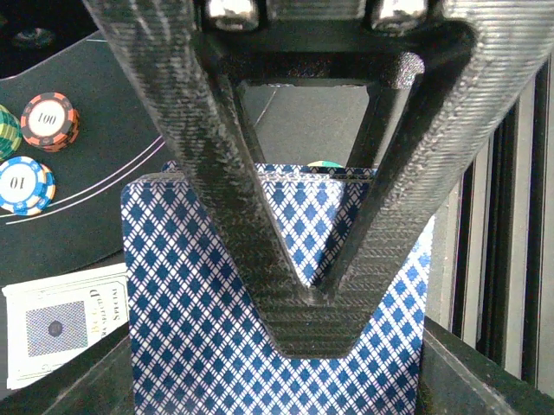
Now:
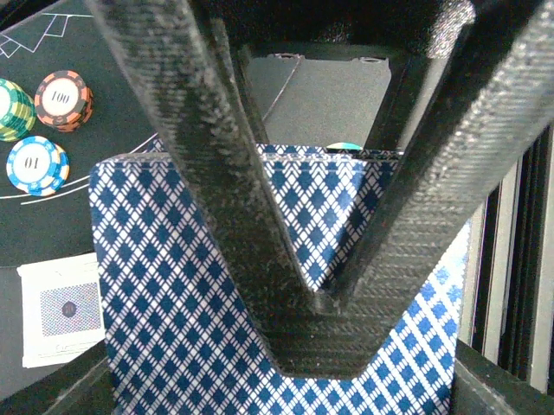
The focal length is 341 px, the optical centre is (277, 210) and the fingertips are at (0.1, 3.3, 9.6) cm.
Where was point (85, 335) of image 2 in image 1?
[72, 353]
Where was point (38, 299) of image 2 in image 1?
[24, 319]
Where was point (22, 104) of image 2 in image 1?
[7, 125]
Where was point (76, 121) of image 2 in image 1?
[63, 141]
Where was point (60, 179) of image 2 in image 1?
[46, 198]
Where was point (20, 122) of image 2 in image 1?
[5, 142]
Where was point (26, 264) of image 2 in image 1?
[11, 285]
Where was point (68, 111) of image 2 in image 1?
[55, 132]
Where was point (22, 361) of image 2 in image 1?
[7, 383]
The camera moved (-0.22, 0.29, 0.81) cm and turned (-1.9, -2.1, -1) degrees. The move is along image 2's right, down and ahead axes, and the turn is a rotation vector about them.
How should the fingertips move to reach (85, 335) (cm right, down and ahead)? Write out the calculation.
Match in image 1: (72, 353)
Lens distortion: small
With the camera's turn undone = (72, 353) rotated by (1.9, 2.1, 1) degrees = (89, 334)
Shift in x = 89 - 85 = 4 px, too small to triangulate
Estimated depth ≈ 20.7 cm
Right of the camera ≈ -11.9 cm
Down from the camera ≈ 7.7 cm
From the fingertips = (right, down, depth) - fingertips = (-11.9, 7.7, 20.7) - (0.1, 3.3, 9.6) = (-12.0, 4.4, 11.1) cm
Is that point where the fingertips would close? no
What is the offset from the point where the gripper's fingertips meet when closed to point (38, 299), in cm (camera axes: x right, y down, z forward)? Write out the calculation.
Match in image 1: (24, 319)
Lens distortion: small
With the camera's turn undone = (24, 319) rotated by (1.9, 2.1, 1) degrees = (43, 300)
Shift in x = 43 - 38 = 5 px, too small to triangulate
Estimated depth ≈ 21.4 cm
Right of the camera ≈ -15.3 cm
Down from the camera ≈ 5.7 cm
From the fingertips = (right, down, depth) - fingertips = (-15.3, 5.7, 21.4) - (0.1, 3.3, 9.6) = (-15.4, 2.4, 11.8) cm
Is that point where the fingertips would close? no
